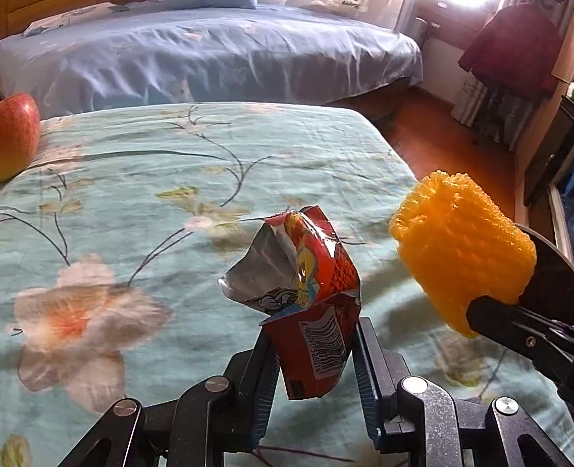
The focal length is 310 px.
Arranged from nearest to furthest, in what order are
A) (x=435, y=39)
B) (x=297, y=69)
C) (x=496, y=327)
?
(x=496, y=327), (x=297, y=69), (x=435, y=39)

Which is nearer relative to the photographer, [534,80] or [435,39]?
[534,80]

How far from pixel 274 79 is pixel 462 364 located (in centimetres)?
67.0

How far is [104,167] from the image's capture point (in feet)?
0.822

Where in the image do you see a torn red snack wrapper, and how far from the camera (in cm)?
[305, 279], 9.9 cm

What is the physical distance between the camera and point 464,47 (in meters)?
1.830

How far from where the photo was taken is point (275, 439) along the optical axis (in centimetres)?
12.0

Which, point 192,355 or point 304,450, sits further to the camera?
point 192,355

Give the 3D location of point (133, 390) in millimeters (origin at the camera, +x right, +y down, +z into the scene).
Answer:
(-78, 76, 127)

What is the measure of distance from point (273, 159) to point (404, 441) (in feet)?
0.847

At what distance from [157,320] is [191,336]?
0.022 metres

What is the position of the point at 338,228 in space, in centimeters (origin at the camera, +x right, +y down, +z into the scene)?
(3.8, -0.4, 22.8)

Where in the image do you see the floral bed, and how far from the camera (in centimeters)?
[102, 198], 22.2 centimeters

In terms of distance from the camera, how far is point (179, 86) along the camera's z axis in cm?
46.7

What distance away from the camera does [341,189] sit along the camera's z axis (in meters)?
0.266

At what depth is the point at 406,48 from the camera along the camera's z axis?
127.2cm

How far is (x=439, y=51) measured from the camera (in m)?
1.992

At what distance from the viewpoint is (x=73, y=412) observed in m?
0.111

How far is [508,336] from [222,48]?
627 mm
